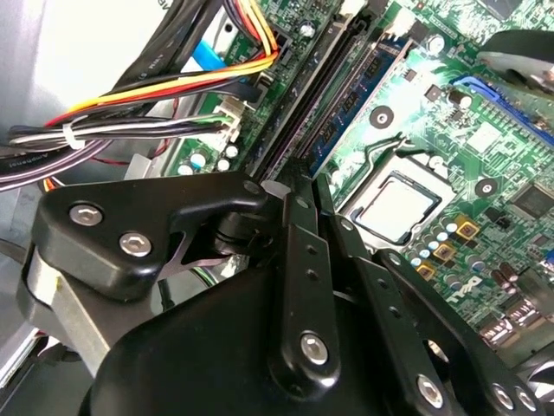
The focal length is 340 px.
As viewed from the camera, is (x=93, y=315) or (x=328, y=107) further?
(x=328, y=107)

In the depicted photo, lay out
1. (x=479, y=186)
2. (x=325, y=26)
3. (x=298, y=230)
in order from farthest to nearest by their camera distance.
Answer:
1. (x=479, y=186)
2. (x=325, y=26)
3. (x=298, y=230)

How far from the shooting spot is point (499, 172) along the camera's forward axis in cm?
18.7

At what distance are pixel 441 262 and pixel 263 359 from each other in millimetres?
185

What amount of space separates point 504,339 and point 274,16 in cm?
25.5

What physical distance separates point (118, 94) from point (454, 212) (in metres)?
0.18

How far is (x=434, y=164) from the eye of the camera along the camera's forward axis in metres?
0.18

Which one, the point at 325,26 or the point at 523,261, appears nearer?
the point at 325,26

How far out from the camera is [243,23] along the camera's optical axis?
0.390ft

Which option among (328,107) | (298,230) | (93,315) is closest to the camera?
(93,315)

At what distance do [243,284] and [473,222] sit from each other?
0.550ft

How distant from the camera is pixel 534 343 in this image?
21.5cm

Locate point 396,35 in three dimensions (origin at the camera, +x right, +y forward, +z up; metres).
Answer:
(0.049, 0.139, 0.070)

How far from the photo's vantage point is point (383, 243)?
0.671ft

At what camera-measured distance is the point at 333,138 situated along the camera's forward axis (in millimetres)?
170

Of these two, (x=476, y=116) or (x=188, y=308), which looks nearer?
(x=188, y=308)

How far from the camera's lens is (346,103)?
0.17 m

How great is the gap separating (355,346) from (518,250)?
187mm

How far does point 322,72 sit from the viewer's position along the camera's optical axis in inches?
6.19

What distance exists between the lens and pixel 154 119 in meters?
0.13

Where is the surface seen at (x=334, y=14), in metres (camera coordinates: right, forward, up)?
(0.025, 0.143, 0.080)

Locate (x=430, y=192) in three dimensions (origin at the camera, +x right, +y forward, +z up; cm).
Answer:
(8.6, 18.9, 0.7)
